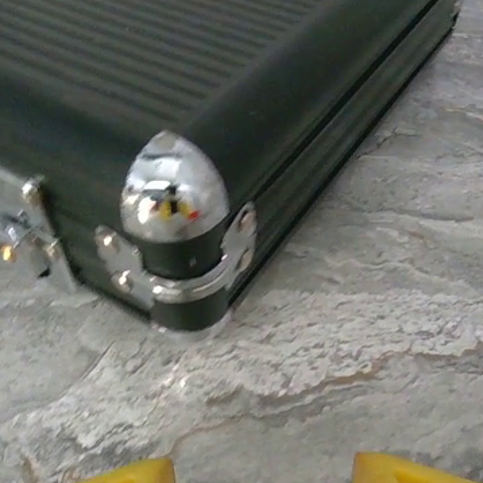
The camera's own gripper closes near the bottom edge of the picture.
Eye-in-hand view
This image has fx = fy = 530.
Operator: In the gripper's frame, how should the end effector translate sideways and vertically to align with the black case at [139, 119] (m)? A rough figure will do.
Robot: Go 0.03 metres to the left and 0.06 metres up.
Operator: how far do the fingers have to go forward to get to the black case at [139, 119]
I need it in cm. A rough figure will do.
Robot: That'd be 5 centimetres.
